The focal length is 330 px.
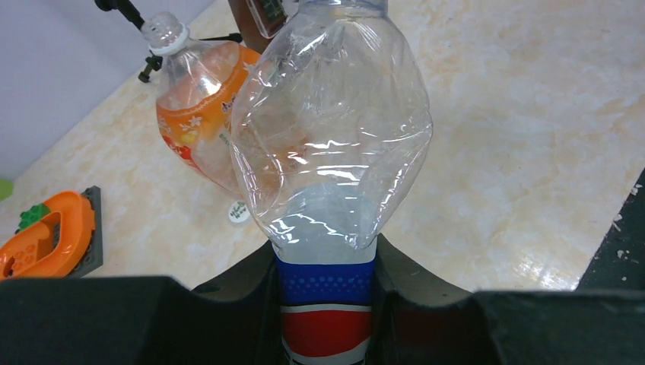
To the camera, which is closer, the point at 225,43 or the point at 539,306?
the point at 539,306

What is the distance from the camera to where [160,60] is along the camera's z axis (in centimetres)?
47.0

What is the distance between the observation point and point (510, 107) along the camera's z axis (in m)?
0.336

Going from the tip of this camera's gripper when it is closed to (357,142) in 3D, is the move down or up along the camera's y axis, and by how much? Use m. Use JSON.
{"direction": "up", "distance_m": 0.031}

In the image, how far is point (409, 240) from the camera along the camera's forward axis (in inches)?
11.77

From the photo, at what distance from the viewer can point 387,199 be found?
94 mm

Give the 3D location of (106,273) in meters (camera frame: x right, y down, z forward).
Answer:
(-0.263, 0.108, 0.386)

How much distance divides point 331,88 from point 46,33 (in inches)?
24.18

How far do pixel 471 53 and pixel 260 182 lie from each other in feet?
1.251

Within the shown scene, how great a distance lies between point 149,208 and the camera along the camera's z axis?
415 millimetres

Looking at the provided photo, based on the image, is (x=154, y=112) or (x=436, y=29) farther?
(x=154, y=112)

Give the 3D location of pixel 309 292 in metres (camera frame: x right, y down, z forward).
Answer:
(-0.005, 0.029, 0.087)

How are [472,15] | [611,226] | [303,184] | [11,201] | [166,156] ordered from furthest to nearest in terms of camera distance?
[11,201] → [166,156] → [472,15] → [611,226] → [303,184]

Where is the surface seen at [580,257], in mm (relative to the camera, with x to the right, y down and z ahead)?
(198, 58, 254)

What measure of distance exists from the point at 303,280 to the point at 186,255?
0.318 m

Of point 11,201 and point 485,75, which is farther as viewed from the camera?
point 11,201

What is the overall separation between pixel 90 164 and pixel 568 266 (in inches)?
24.09

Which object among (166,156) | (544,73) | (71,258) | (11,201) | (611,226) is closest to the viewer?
(611,226)

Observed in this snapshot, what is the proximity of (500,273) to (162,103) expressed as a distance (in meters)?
0.306

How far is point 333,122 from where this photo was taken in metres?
0.093

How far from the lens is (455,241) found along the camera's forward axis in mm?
287

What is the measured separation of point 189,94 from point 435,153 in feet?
0.771

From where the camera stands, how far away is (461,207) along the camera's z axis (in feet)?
0.986

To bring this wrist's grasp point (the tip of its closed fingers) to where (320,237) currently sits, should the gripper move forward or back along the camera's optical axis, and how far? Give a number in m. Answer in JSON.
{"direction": "back", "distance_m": 0.062}

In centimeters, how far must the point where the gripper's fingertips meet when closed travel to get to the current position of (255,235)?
21.8

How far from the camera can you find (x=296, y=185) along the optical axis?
91 millimetres

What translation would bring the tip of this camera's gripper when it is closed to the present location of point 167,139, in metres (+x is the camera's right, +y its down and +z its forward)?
(-0.138, -0.056, 0.132)
